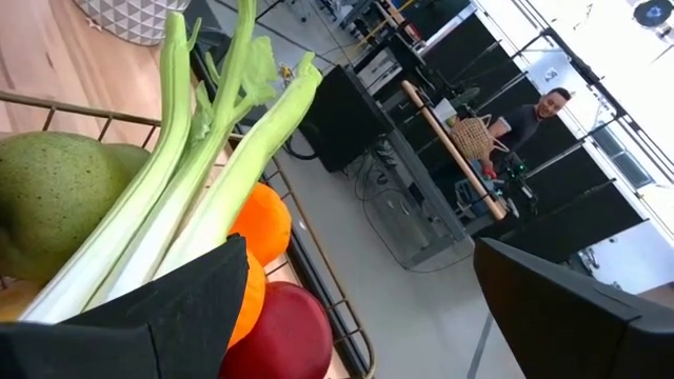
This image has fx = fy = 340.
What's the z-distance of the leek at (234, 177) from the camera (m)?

Depth: 0.198 metres.

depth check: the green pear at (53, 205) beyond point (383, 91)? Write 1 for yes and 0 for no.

0

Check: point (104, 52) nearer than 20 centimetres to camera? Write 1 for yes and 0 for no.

0

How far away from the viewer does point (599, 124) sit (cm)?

About 333.6 centimetres.

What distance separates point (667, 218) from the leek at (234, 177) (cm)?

Estimated: 453.4 centimetres.

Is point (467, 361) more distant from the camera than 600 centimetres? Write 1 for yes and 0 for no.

0

